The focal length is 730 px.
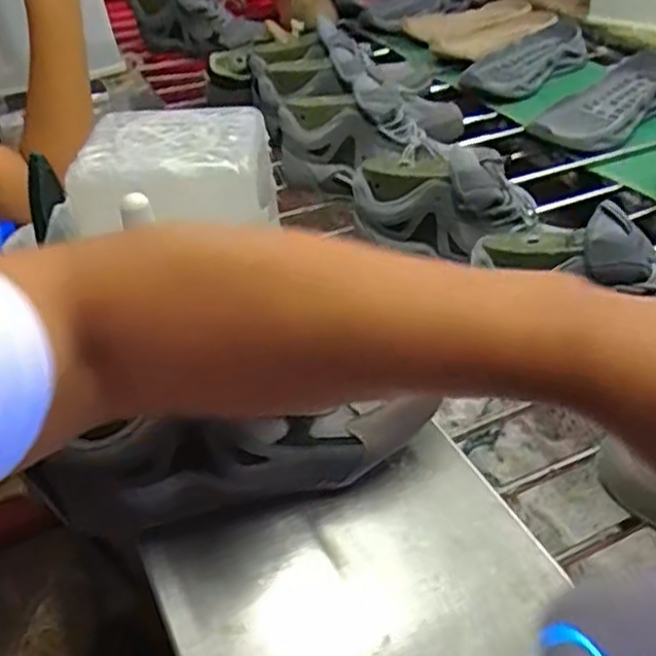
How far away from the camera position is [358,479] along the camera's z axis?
535mm

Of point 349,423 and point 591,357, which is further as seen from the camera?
point 349,423

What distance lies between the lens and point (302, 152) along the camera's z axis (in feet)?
3.052

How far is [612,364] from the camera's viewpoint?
0.913 feet

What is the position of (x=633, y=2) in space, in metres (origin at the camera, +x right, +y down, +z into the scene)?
(0.586, -0.624, 1.370)

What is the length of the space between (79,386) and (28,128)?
2.897ft

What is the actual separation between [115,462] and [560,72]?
1074mm

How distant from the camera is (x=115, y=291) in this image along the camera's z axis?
0.327 m

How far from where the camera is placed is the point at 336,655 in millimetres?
439

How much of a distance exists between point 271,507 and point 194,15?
1075 millimetres

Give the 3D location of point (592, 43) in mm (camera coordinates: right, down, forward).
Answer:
(508, -545, 1375)

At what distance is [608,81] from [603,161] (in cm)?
19.8

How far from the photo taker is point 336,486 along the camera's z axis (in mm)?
532

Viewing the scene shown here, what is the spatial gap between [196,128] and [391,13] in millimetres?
974

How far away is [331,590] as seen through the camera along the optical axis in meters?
0.473

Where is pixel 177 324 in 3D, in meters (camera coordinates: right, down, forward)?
(-0.064, -0.001, 0.319)

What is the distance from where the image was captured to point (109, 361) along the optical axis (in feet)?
1.060

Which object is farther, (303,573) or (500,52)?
(500,52)

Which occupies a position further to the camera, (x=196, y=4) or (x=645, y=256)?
(x=196, y=4)

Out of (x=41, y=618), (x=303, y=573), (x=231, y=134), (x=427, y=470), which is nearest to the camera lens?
(x=303, y=573)

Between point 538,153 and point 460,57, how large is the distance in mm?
372

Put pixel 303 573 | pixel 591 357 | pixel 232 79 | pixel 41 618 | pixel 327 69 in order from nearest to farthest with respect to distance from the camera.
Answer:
pixel 591 357 < pixel 303 573 < pixel 41 618 < pixel 327 69 < pixel 232 79

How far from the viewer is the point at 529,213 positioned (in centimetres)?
71.5
